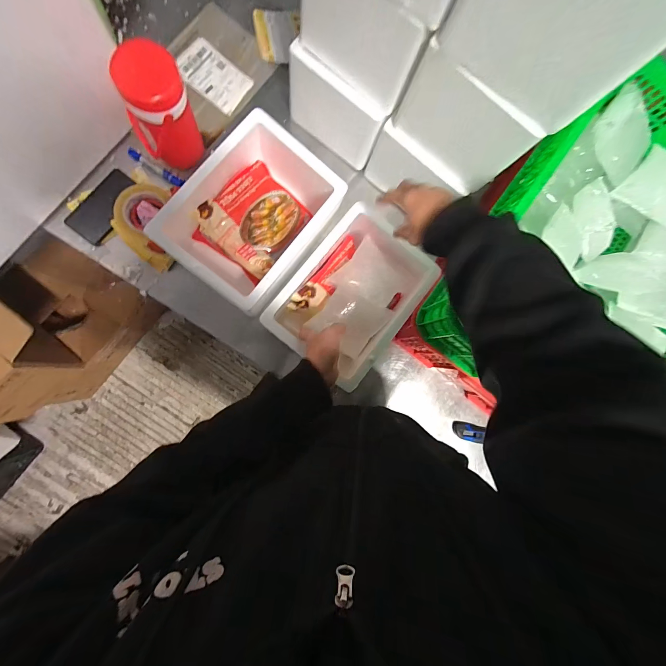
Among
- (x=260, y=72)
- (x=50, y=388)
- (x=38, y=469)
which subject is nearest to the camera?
(x=260, y=72)

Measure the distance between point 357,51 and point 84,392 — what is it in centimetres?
150.2

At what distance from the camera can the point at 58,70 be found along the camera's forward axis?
1.554 feet

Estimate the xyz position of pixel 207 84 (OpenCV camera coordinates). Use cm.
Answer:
(-28.5, -56.5, 69.0)

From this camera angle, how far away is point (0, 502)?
1.23 metres

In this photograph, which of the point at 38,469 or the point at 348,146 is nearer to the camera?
the point at 348,146

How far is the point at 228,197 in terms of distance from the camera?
1.951 ft

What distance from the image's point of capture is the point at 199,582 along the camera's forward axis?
0.20m

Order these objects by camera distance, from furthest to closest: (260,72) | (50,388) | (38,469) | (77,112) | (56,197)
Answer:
(38,469) → (50,388) → (260,72) → (56,197) → (77,112)

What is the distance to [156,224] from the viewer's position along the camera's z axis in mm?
499

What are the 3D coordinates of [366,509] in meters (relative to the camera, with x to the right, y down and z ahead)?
(0.047, 0.244, 0.421)

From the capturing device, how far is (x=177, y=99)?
20.67 inches

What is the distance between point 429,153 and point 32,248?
55.32 inches

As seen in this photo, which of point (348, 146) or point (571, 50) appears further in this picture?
point (348, 146)

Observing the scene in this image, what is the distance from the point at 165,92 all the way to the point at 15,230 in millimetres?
400

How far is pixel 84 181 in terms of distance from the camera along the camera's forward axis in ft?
2.09

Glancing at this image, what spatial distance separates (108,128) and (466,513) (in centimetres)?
89.5

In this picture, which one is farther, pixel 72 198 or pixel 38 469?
pixel 38 469

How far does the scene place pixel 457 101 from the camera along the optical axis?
471mm

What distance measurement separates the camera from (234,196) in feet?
1.96

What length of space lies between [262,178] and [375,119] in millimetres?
252

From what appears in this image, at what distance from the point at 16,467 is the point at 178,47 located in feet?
5.36

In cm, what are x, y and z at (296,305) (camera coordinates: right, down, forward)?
(-7.6, -5.8, 63.4)
